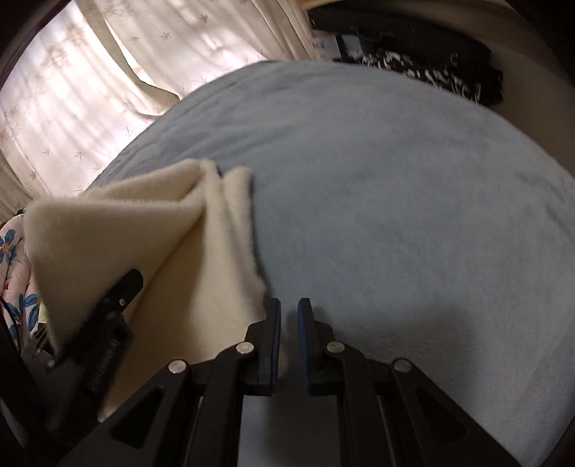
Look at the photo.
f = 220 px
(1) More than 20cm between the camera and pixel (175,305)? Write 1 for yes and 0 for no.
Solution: 0
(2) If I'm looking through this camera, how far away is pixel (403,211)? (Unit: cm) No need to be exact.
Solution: I'd say 15cm.
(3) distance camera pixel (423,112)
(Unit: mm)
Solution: 211mm, roughly.
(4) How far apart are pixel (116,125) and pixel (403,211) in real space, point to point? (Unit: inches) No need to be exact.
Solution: Close to 53in.
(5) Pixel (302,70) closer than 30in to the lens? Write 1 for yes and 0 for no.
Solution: 1
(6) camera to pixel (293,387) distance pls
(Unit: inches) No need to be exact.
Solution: 4in.
